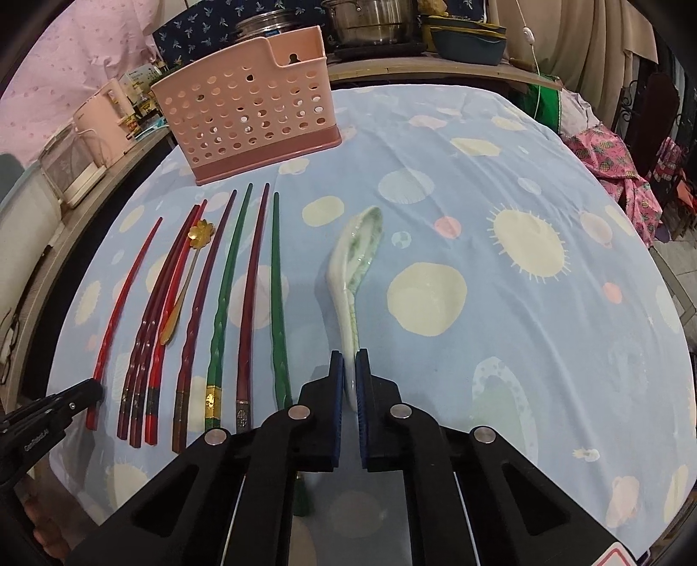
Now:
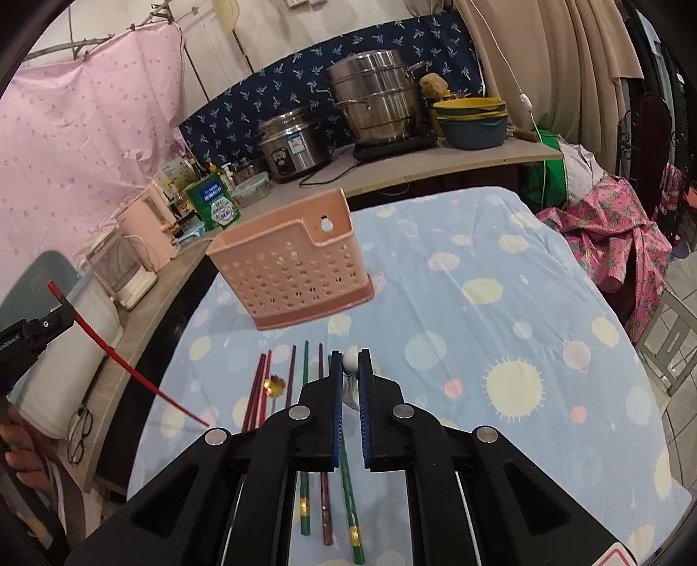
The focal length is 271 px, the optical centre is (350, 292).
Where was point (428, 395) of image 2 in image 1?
[412, 233]
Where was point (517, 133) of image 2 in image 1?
[513, 62]
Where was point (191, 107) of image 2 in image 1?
[169, 15]
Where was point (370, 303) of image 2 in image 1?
[336, 148]
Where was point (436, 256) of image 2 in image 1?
[418, 117]
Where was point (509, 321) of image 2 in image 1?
[512, 175]
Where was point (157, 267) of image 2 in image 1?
[109, 163]
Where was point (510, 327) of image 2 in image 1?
[514, 180]
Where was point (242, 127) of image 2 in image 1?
[219, 32]
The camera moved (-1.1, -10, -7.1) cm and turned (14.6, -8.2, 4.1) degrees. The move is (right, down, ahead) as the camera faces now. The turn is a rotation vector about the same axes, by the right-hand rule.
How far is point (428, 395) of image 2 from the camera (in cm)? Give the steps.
In image 1: (412, 233)
Lens distortion: too large to triangulate
Depth by eye ≈ 24.4 cm
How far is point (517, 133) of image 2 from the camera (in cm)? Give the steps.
In image 1: (513, 62)
Lens distortion: too large to triangulate
Depth by eye ≈ 66.1 cm
